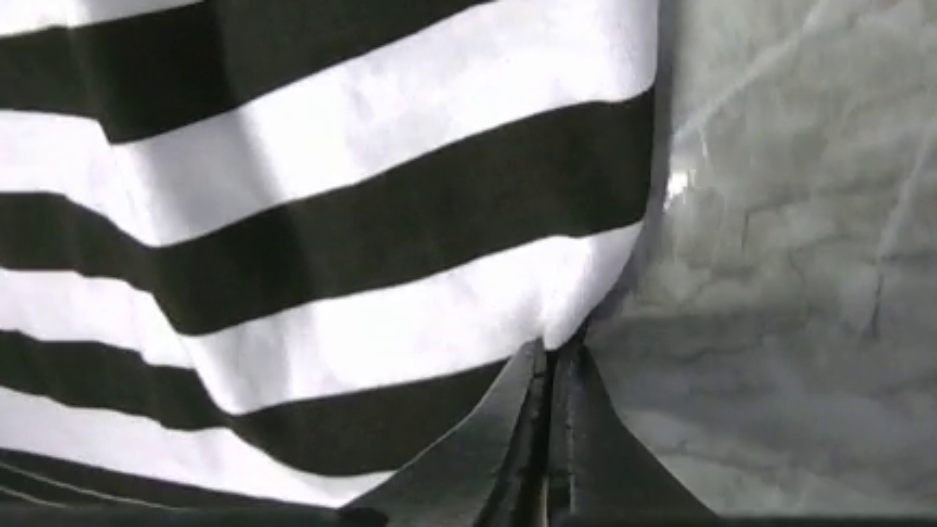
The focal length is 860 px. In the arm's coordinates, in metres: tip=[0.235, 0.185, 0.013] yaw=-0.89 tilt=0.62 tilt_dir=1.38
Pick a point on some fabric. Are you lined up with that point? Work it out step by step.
Fabric: pixel (267, 37)
Going straight down, the gripper lands at: (564, 357)
Offset right in the image: about -0.056 m
Offset up in the image: about 0.053 m
Image right, in the arm's axes = (cos(yaw), sin(yaw)) = (cos(-0.89), sin(-0.89)) = (0.629, -0.777)
Image up, in the arm's axes = (-sin(yaw), cos(yaw)) = (0.777, 0.629)
Move = offset right * image right + offset up * image up = -0.056 * (0.629, -0.777) + 0.053 * (0.777, 0.629) = (0.006, 0.077) m
New position = tip + move = (0.235, 0.185) + (0.006, 0.077) = (0.241, 0.262) m
Length of the move = sqrt(0.006^2 + 0.077^2) = 0.077 m
Lined up (within 0.02 m)? 0.077 >= 0.02, so no
